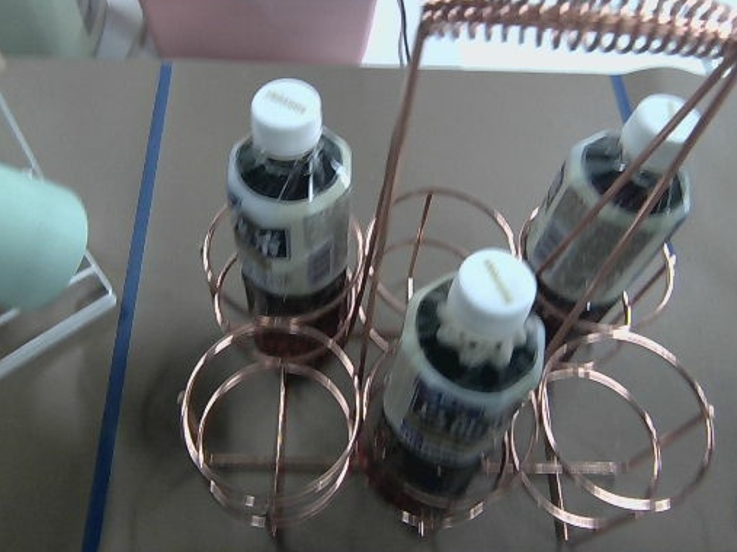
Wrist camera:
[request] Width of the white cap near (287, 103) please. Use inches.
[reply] Around 1.2 inches.
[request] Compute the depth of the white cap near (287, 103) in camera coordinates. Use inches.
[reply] Around 11.4 inches.
